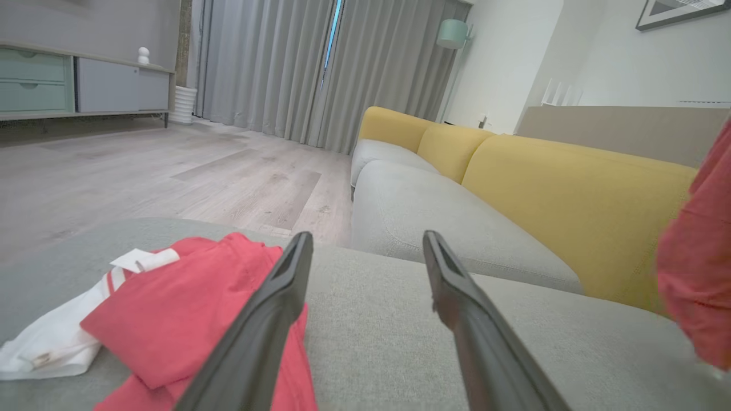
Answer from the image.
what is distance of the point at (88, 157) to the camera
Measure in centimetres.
about 142.7 cm
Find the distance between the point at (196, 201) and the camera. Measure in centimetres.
about 129.4 cm
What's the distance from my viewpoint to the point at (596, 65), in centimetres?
about 158.3 cm
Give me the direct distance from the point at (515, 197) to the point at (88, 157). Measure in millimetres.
about 2134 mm
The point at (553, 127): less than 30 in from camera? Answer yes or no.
no
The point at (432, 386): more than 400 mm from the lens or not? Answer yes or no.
no
